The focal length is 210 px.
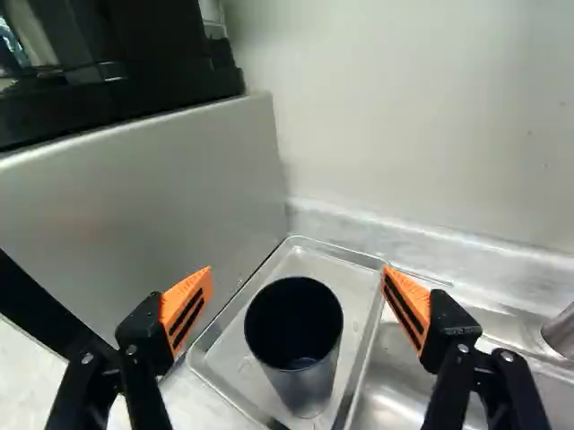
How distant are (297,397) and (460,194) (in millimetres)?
376

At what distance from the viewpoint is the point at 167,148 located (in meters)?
0.223

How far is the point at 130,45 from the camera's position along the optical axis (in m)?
0.201

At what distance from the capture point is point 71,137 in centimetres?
16.7

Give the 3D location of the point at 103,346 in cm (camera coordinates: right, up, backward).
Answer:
(-19.3, -12.4, -21.2)

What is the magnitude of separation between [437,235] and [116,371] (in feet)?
1.466

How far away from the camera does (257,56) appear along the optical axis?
15.25 inches

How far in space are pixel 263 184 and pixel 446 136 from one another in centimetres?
29.5

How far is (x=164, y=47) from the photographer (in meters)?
0.227

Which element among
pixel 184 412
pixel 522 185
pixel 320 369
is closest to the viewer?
pixel 320 369

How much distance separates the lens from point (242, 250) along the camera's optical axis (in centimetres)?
37.2

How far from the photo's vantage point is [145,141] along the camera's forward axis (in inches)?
8.07

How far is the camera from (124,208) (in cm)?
20.2

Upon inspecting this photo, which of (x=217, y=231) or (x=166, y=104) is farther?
(x=217, y=231)

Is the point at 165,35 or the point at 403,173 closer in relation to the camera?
the point at 165,35

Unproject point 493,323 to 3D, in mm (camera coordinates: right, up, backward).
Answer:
(311, -157, -328)

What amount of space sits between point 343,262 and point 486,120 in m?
0.327
